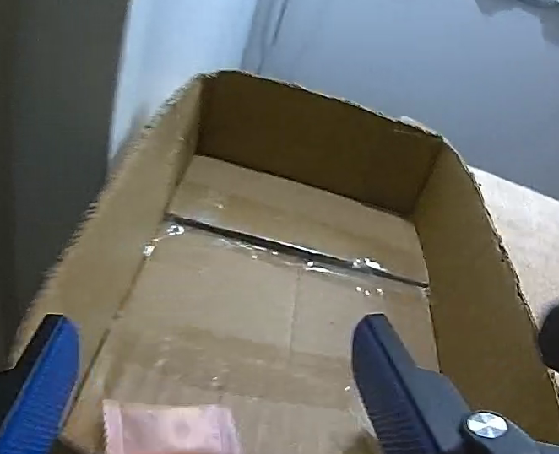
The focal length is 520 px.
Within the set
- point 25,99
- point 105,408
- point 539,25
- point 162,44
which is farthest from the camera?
point 539,25

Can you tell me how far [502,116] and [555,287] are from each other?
1.920 feet

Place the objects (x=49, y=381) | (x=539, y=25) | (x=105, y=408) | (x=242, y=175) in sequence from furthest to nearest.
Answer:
(x=539, y=25) → (x=242, y=175) → (x=105, y=408) → (x=49, y=381)

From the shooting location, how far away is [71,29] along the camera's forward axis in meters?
0.178

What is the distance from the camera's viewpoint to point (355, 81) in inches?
33.16

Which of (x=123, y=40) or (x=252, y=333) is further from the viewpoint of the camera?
(x=252, y=333)

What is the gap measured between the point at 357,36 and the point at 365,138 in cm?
53.9

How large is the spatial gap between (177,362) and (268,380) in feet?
0.125

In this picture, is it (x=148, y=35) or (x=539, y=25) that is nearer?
(x=148, y=35)

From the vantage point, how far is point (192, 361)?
0.206 metres

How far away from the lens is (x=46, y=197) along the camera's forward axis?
22.7 cm

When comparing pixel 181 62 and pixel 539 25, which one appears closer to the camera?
pixel 181 62

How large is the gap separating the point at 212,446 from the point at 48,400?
9.3cm

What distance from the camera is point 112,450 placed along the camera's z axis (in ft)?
0.521

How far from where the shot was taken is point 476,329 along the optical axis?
228mm

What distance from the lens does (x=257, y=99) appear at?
12.61 inches

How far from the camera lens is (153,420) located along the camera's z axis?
173mm

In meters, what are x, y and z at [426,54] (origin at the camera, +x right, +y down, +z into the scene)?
(0.248, -0.280, 0.806)

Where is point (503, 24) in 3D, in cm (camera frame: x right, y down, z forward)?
(38.4, -32.7, 76.5)

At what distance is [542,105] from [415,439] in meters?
0.906

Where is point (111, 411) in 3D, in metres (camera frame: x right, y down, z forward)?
(-0.059, 0.068, 0.172)

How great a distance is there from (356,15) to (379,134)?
53.8 cm

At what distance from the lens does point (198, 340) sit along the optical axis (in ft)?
0.708
